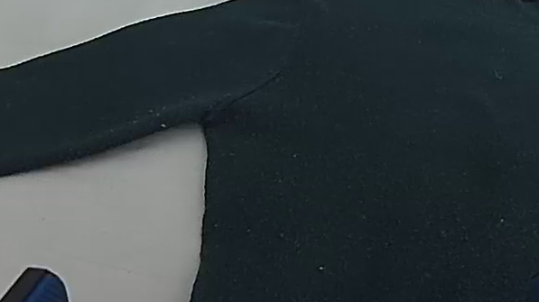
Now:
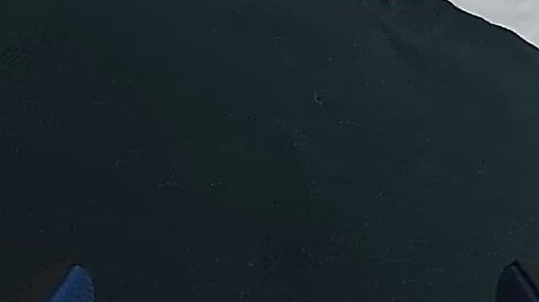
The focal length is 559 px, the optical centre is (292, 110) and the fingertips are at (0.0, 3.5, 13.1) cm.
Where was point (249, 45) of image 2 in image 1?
[444, 45]
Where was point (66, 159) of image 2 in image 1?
[337, 122]
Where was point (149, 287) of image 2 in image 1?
[401, 187]
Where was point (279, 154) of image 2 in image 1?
[474, 107]
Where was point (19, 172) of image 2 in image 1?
[309, 131]
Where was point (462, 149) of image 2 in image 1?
out of view
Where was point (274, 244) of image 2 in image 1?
[478, 160]
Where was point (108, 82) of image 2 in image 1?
[357, 77]
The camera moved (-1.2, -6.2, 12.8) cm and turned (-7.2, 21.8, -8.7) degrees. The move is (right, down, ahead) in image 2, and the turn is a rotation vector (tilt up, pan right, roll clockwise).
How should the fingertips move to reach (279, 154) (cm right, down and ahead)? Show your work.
In image 1: (474, 107)
Lens distortion: small
Corrected for the turn = (474, 107) rotated by (7.2, -21.8, 8.7) degrees = (260, 48)
Shift in y = 48 − 154 = -106 px
Pixels from centre = 48 − 110 = -62 px
Depth = (focal length × move down − pixels from centre × move ahead) ÷ shift = (559 × (-6.2) − (-62) × 12.8) ÷ (-106) = (-3465.8 − (-793.6)) ÷ (-106) = -2672.2 ÷ (-106) = 25.2 cm
Right of the camera = (x − centre x) × depth ÷ focal length = (279 − 292) × 25.2 ÷ 559 = -0.6 cm
Down from the camera = (y − centre y) × depth ÷ focal length = (154 − 110) × 25.2 ÷ 559 = 2.0 cm
Offset = (right, down, depth) − fingertips = (-0.6, 2.0, 25.2) − (0.0, 3.5, 13.1) = (-0.6, -1.5, 12.1) cm
Would the fingertips close on that exact spot? no
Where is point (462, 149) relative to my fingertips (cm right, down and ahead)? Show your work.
In image 1: out of view, so can't triangulate
Estimated depth ≈ 30.2 cm
Right of the camera ≈ 9.5 cm
Down from the camera ≈ 2.2 cm
Offset = (right, down, depth) − fingertips = (9.5, 2.2, 30.2) − (0.0, 3.5, 13.1) = (9.5, -1.3, 17.1) cm
Would the fingertips close on that exact spot? no
